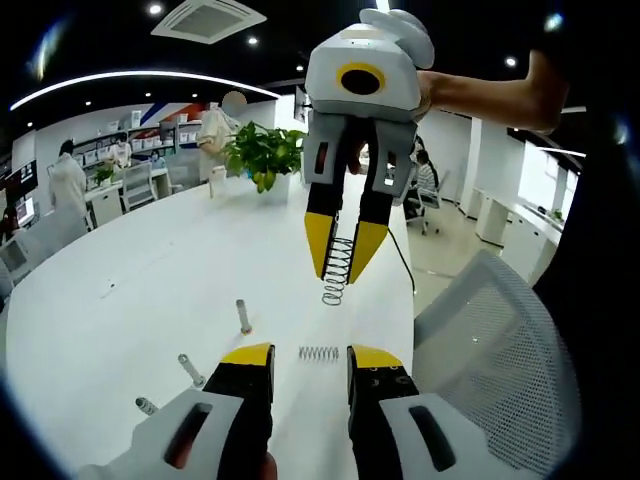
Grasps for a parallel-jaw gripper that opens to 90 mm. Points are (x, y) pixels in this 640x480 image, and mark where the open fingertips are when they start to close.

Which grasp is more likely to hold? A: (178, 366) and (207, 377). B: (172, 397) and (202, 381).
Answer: A

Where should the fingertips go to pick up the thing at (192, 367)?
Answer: [[177, 378], [207, 363]]

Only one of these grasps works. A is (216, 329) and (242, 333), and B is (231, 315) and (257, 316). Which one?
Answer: B

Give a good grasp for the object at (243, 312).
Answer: [[238, 332], [248, 304]]

